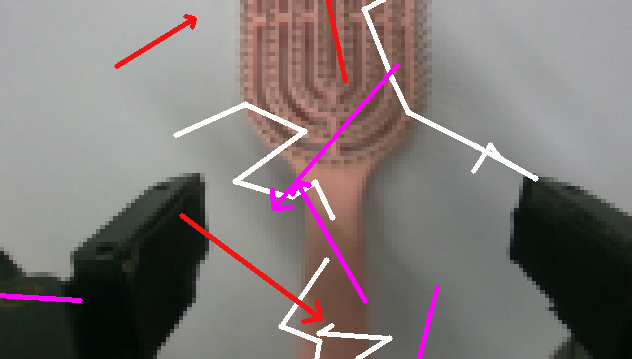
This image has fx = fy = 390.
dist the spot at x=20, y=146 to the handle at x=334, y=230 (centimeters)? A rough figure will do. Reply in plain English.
13 centimetres or so.
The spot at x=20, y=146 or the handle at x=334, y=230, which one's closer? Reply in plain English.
The handle at x=334, y=230, I think.
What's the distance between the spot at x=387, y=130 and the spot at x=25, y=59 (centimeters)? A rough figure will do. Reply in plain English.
They're about 15 centimetres apart.
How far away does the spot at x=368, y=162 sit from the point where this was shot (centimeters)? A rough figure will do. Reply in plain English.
Close to 14 centimetres.
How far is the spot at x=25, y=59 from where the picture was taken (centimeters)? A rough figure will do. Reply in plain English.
Roughly 16 centimetres from the viewpoint.
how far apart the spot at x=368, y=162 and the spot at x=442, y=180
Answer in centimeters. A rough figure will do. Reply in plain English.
Around 4 centimetres, point to point.
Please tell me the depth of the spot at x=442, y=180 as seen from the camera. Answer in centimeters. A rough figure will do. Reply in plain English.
It's 16 centimetres away.
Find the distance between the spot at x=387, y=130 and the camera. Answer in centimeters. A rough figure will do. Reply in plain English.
15 centimetres or so.
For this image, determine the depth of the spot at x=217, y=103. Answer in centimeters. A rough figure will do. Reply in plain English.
16 centimetres.
